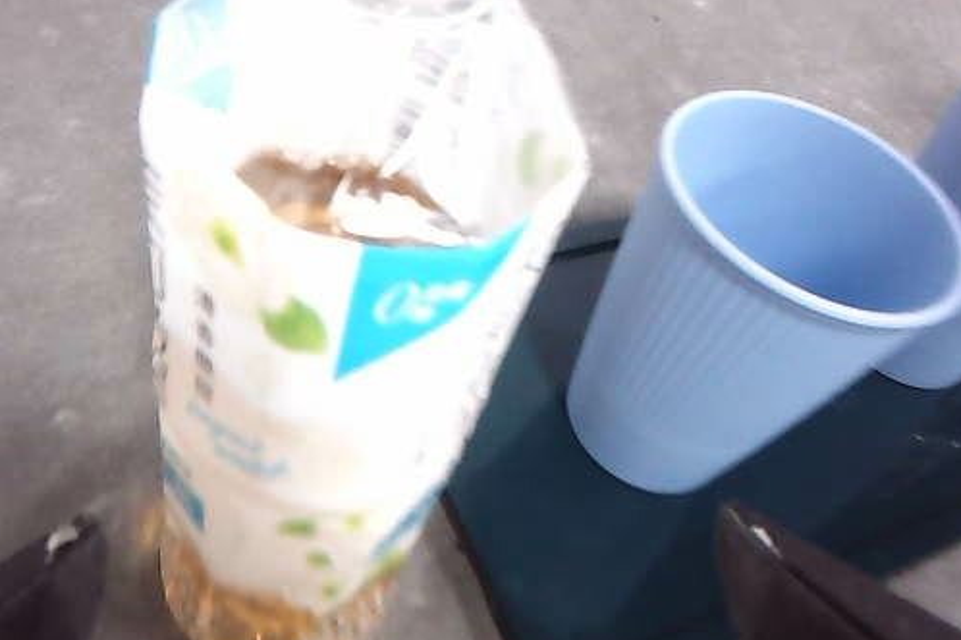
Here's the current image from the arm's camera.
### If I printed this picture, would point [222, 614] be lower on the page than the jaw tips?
Yes.

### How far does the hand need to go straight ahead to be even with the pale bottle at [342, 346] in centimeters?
I'd say 0.5cm.

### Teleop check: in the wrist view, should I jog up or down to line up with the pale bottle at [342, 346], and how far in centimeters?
That's 2.7cm up, gripper frame.

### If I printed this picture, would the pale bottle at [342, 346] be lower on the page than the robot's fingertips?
No.

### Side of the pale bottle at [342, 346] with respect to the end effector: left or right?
It's left for the pale bottle at [342, 346].

